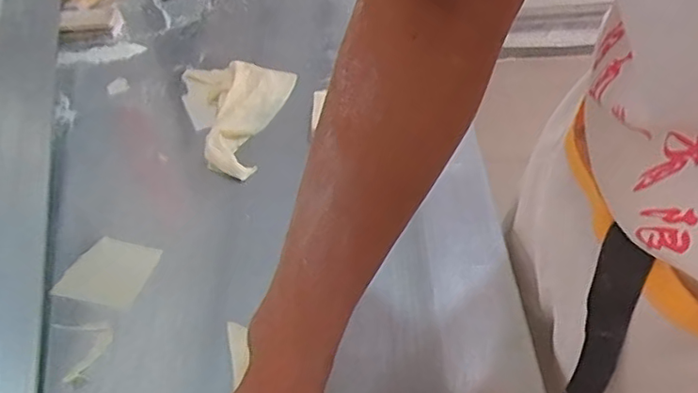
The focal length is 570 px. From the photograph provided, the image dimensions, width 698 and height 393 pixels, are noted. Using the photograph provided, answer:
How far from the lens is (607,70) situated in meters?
0.32

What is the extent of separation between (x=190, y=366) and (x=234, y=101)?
0.37 metres

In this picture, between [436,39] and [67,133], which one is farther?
[67,133]

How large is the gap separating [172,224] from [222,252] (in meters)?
0.07

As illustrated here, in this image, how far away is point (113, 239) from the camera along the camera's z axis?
623mm

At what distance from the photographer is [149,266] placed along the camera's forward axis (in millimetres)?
599

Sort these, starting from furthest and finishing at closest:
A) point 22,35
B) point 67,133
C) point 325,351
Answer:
point 22,35
point 67,133
point 325,351

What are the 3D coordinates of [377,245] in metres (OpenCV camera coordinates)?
(0.017, 0.030, 0.342)

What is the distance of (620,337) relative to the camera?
1.236 feet

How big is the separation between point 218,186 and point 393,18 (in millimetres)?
409

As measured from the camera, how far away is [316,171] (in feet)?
1.09

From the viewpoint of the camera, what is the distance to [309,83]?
2.668 ft

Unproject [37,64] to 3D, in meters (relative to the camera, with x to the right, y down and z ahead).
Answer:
(-0.480, -0.203, 0.879)

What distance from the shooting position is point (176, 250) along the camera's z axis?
2.003 feet

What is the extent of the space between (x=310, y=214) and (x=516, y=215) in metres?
0.36

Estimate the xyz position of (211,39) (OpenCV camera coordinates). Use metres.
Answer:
(-0.224, -0.256, 0.928)

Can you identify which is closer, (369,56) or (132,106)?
(369,56)

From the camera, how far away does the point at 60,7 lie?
98.0 cm

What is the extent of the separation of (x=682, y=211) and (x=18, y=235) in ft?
2.34

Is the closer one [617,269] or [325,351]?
[325,351]

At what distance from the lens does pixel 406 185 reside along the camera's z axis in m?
0.35

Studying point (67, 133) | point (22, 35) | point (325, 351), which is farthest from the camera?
point (22, 35)

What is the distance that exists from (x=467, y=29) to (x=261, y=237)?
0.37 meters
